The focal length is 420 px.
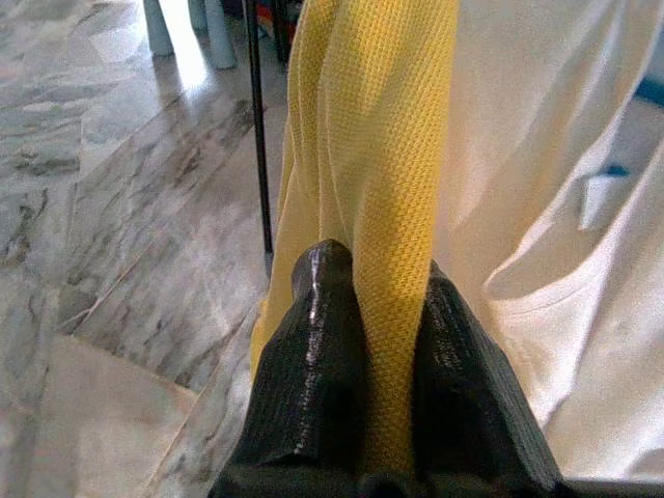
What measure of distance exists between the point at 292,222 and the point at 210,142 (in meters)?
1.168

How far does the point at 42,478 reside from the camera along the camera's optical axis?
0.699 m

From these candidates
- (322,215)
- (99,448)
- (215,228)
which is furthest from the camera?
(215,228)

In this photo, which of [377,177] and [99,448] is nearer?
[377,177]

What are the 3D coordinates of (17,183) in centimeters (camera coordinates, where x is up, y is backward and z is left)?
(16.1, -109.5, 82.3)

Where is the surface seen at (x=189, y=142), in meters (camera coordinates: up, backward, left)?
(0.294, -1.207, 0.413)

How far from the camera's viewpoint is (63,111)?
1.280 metres

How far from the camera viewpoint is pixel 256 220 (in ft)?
3.399

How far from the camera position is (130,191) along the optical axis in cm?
108.7

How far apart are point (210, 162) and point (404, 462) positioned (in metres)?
1.180

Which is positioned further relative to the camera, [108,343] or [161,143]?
[161,143]

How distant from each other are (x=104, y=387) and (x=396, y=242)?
888 mm

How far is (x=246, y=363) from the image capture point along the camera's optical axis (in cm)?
82.1

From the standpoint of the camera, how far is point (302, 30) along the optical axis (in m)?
0.095

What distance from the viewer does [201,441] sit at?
2.412 ft

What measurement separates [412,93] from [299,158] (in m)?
0.045

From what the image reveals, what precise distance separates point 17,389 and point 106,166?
0.600 m

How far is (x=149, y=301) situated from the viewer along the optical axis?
89.5cm

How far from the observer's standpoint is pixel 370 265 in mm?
66

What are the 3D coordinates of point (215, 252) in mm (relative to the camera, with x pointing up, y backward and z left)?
(-18, -974, 272)

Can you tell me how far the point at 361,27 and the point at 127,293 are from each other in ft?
3.134

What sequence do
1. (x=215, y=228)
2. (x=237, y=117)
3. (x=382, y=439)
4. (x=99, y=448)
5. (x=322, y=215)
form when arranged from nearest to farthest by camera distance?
(x=382, y=439) < (x=322, y=215) < (x=99, y=448) < (x=215, y=228) < (x=237, y=117)

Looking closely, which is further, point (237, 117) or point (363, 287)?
point (237, 117)
